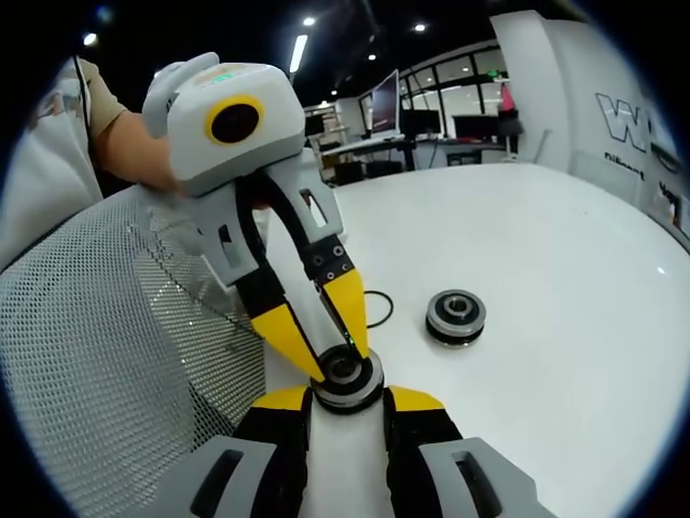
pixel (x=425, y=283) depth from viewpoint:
19.6 cm
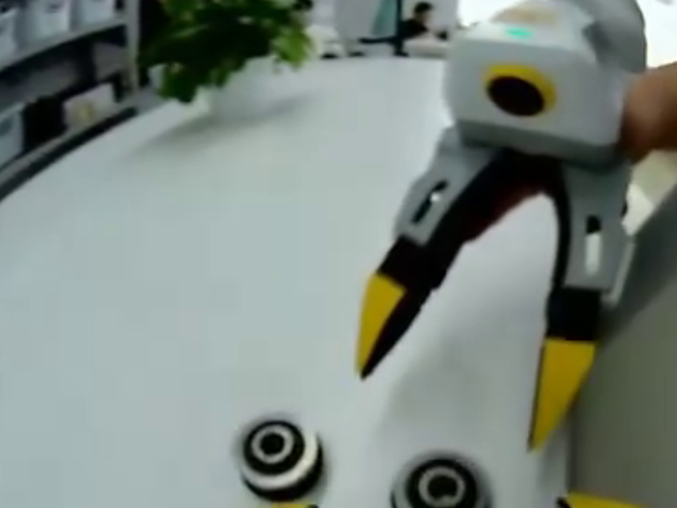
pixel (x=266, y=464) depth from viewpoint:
15.8 cm
